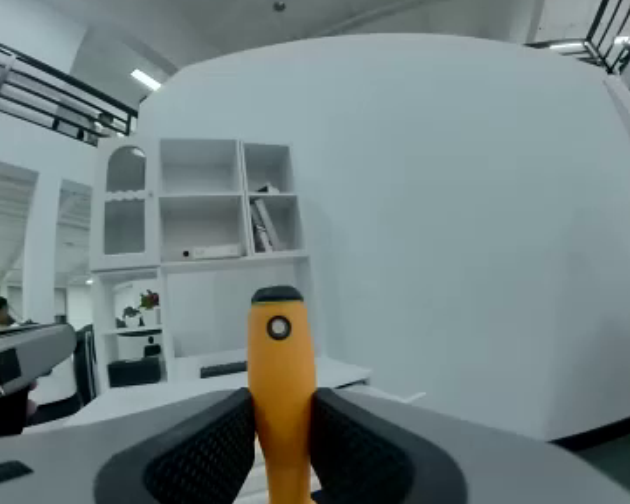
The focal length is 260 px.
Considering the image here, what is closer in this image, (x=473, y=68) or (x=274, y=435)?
(x=274, y=435)

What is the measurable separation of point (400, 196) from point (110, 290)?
4.979ft

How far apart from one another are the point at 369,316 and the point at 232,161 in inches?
44.62

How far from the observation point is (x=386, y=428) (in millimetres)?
70

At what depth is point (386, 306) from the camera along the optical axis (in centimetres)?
135.9

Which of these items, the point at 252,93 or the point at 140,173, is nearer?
the point at 140,173

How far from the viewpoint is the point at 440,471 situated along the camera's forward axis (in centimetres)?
4.8

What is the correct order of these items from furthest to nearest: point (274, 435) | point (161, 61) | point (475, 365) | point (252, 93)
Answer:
1. point (161, 61)
2. point (252, 93)
3. point (475, 365)
4. point (274, 435)

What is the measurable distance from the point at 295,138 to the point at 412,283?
3.870ft

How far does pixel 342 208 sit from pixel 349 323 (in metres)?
0.656

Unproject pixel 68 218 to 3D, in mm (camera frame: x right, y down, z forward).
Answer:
(-2472, -357, 2008)

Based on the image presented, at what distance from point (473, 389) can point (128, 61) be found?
5.833m

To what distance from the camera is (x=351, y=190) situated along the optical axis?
151.4cm

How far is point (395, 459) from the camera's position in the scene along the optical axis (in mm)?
59

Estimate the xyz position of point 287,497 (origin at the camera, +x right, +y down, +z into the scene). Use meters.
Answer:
(-0.010, 0.111, 0.092)

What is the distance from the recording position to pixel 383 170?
146.3 cm

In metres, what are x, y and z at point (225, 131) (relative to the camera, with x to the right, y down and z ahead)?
(-0.698, -0.971, 1.925)

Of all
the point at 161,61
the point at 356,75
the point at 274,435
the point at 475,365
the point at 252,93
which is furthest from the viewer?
the point at 161,61

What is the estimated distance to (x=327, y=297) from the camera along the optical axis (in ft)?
4.869

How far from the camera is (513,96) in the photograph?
1.238 meters

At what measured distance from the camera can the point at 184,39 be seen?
333.1 cm

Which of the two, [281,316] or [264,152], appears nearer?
[281,316]

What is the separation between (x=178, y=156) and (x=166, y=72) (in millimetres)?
3386
